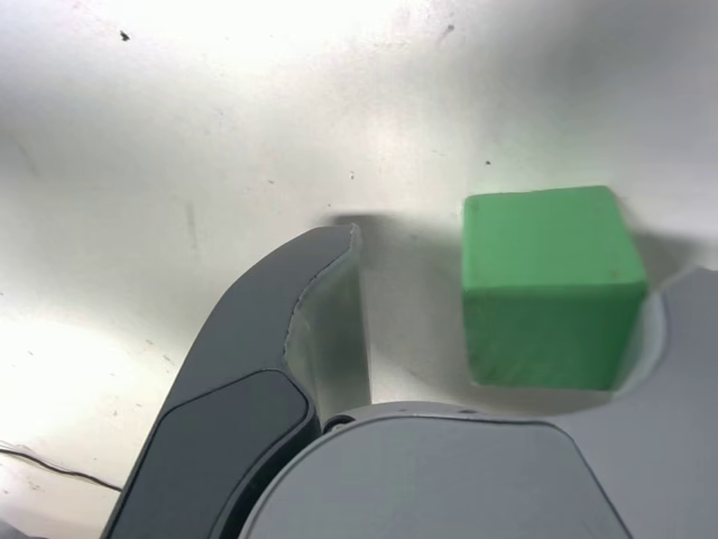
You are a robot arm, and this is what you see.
Could you estimate how far pixel (150, 367) is from the camera in cm? 23.6
What distance is there between pixel (456, 441) and pixel (60, 89) in cm? 15.3
What depth does the camera see pixel (108, 45) at in cm? 12.3
Who is nearer to the camera, pixel (175, 195) or pixel (117, 408)? pixel (175, 195)
